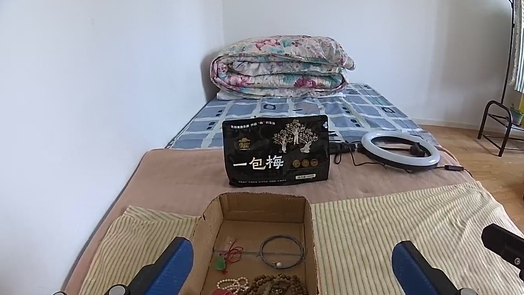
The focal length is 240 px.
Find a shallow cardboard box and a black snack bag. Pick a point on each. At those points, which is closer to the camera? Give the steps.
Shallow cardboard box: at (246, 218), depth ≈ 44.4 cm
Black snack bag: at (264, 150), depth ≈ 53.4 cm
Compare the depths: 44.4 < 53.4
Closer to the camera: shallow cardboard box
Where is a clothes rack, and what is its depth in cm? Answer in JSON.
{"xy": [494, 116], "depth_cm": 148.3}
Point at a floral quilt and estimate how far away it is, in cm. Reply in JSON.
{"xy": [281, 66], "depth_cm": 115.9}
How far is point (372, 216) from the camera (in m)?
0.458
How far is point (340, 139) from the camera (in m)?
0.802
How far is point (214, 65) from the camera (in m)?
1.091
